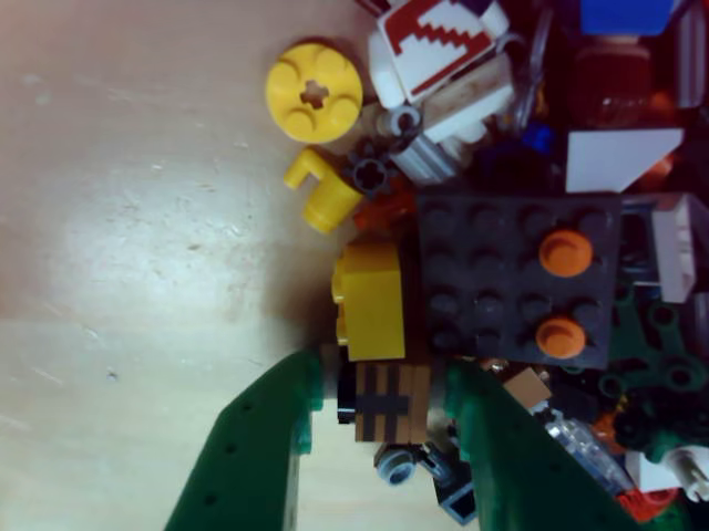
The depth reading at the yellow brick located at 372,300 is 11.1cm.
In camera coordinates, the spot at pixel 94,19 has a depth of 10.7cm.
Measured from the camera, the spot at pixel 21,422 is 16.0cm away.
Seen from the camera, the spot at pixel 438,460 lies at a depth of 16.1cm.
